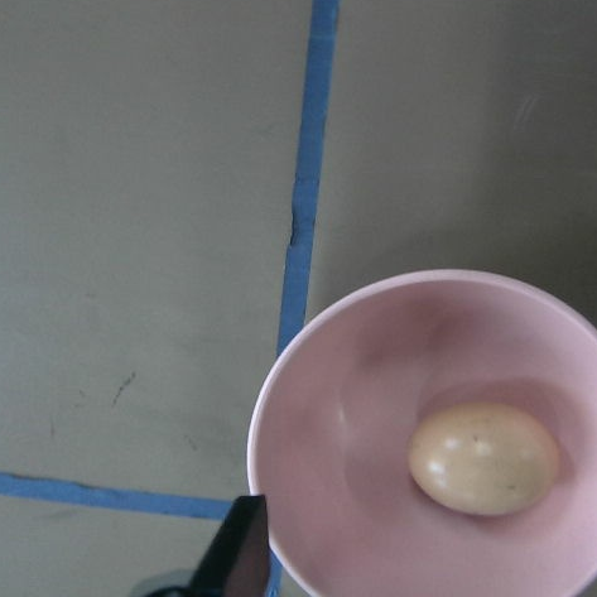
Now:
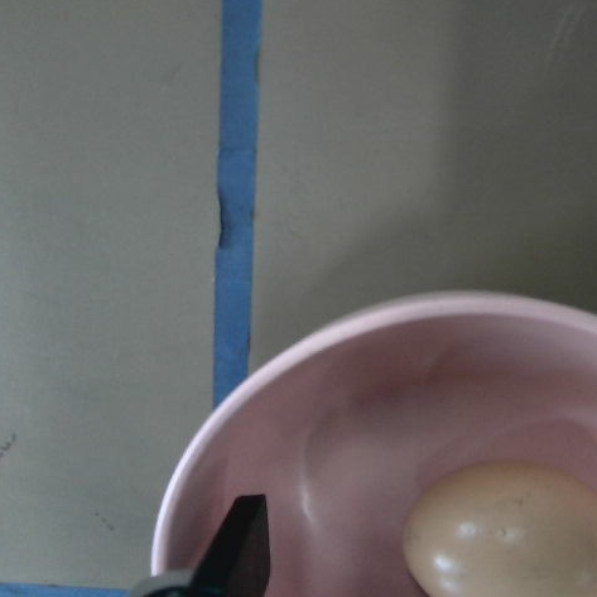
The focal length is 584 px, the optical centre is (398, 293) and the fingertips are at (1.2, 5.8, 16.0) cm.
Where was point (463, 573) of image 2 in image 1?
[448, 474]
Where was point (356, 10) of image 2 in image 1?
[389, 94]
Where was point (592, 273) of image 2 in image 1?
[545, 274]
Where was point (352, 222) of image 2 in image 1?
[381, 232]
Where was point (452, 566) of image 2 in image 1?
[440, 468]
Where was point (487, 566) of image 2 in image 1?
[465, 469]
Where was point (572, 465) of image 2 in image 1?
[528, 407]
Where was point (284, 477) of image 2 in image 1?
[329, 403]
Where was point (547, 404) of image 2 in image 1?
[511, 364]
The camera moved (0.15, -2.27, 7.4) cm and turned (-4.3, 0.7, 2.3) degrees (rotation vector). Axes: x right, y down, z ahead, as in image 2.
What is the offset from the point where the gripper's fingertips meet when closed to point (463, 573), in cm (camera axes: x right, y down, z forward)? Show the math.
Same point in image 1: (448, 474)
Lens distortion: small
Corrected for the turn = (448, 474) rotated by (4.3, -0.7, -2.3) degrees = (446, 425)
Disparity in y = 425 - 573 = -148 px
Pixels from centre = 425 - 293 = 132 px
Depth = (focal length × move down - pixels from centre × move ahead) / disparity = (584 × (-2.27) - 132 × 7.4) / (-148) = (-1325.68 - 976.8) / (-148) = -2302.48 / (-148) = 15.6 cm
Right of the camera = (x - centre x) × depth / focal length = (463 - 398) × 15.6 / 584 = 1.7 cm
Down from the camera = (y - centre y) × depth / focal length = (573 - 293) × 15.6 / 584 = 7.5 cm
Offset = (right, down, depth) - fingertips = (1.7, 7.5, 15.6) - (1.2, 5.8, 16.0) = (0.5, 1.7, -0.4) cm
Is that point where the fingertips would close? maybe
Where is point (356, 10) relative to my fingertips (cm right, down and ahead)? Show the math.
Same point in image 1: (389, 94)
Lens distortion: small
Corrected for the turn = (389, 94) rotated by (4.3, -0.7, -2.3) degrees = (372, 44)
Disparity in y = 44 - 10 = 34 px
Pixels from centre = 44 - 293 = -249 px
Depth = (focal length × move down - pixels from centre × move ahead) / disparity = (584 × (-2.27) - (-249) × 7.4) / 34 = (-1325.68 - (-1842.6)) / 34 = 516.92 / 34 = 15.2 cm
Right of the camera = (x - centre x) × depth / focal length = (356 - 398) × 15.2 / 584 = -1.1 cm
Down from the camera = (y - centre y) × depth / focal length = (10 - 293) × 15.2 / 584 = -7.4 cm
Offset = (right, down, depth) - fingertips = (-1.1, -7.4, 15.2) - (1.2, 5.8, 16.0) = (-2.3, -13.2, -0.8) cm
Is that point where the fingertips would close? no
